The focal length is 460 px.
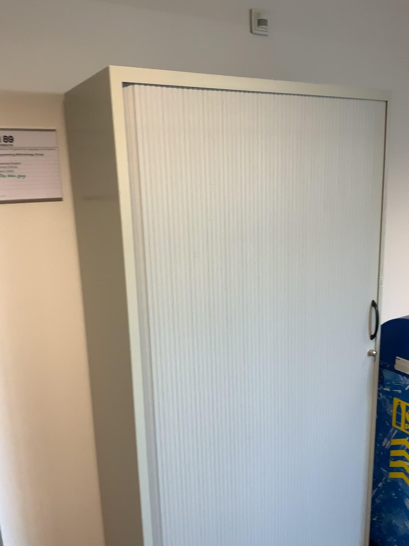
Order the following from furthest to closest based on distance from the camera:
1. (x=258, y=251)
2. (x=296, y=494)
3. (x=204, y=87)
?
(x=296, y=494)
(x=258, y=251)
(x=204, y=87)

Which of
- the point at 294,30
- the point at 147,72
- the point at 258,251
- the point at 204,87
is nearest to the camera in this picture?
the point at 147,72

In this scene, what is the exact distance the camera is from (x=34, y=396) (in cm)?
151

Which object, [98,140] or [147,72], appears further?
[98,140]

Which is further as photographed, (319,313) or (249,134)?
(319,313)

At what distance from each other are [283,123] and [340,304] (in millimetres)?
666

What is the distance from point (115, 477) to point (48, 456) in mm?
282

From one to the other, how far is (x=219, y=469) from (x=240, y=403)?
221mm

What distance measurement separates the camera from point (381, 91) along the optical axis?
2061mm

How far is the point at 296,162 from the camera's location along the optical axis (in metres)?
1.40

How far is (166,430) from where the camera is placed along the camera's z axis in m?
1.32

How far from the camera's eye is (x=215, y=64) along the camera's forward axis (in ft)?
5.52

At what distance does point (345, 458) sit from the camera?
5.80 feet

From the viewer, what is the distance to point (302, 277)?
1.50m

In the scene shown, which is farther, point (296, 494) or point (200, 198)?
point (296, 494)

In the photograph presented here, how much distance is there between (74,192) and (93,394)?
27.0 inches

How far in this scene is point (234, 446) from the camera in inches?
57.6

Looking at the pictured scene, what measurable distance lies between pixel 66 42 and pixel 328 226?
101 cm

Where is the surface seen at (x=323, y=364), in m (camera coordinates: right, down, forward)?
(0.43, 0.35, 1.62)

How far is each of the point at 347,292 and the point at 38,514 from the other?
1335 mm

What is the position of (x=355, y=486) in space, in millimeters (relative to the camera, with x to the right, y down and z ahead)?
(614, 884, 1837)

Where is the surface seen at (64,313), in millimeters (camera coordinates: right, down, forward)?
(-468, 156, 1525)

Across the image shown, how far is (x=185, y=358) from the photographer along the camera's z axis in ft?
4.31
